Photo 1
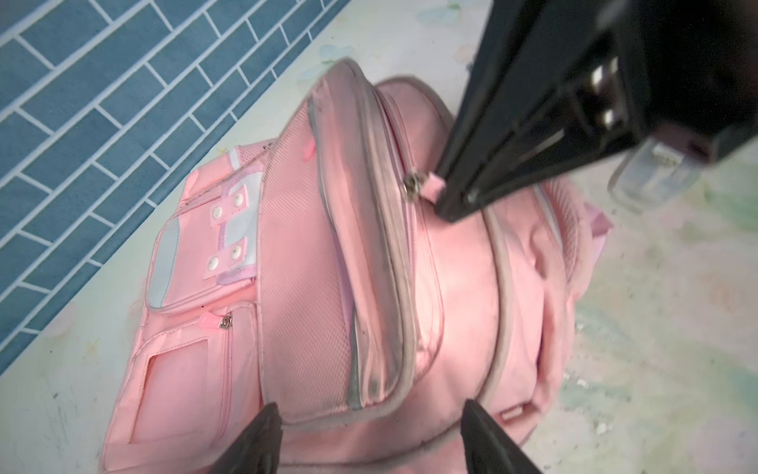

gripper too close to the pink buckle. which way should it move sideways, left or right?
Right.

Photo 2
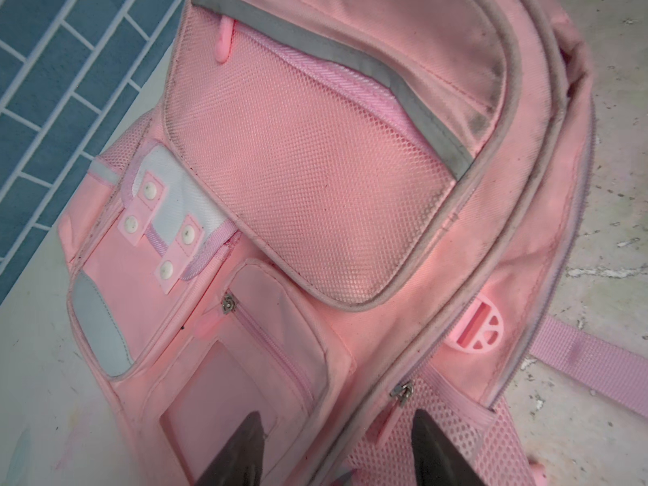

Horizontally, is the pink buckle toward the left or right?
Right.

